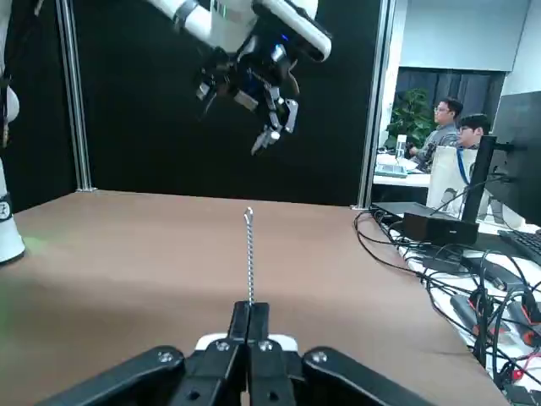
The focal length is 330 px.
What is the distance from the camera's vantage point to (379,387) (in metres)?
0.088

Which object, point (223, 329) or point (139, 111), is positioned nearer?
point (223, 329)

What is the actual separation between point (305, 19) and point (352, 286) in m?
0.536

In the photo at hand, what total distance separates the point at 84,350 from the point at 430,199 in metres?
1.318

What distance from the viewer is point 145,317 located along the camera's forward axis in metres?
0.565

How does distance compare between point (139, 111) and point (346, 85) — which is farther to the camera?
point (139, 111)

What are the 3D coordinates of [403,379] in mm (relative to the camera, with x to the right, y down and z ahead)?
(189, 250, 464)

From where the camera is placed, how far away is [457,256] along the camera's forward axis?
2.815 feet

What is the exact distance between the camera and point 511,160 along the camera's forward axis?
91.8 cm

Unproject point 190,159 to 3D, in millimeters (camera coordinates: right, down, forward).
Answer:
(-319, -177, 1290)

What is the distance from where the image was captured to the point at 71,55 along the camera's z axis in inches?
46.65

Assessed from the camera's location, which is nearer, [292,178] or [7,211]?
[7,211]

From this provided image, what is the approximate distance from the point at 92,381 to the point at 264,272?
66.8 centimetres

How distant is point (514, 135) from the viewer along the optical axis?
0.926 meters

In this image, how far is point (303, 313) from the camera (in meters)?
0.606

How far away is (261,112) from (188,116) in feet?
2.850

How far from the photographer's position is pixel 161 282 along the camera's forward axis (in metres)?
0.683

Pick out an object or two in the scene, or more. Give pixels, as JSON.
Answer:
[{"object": "plant", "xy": [415, 115]}]
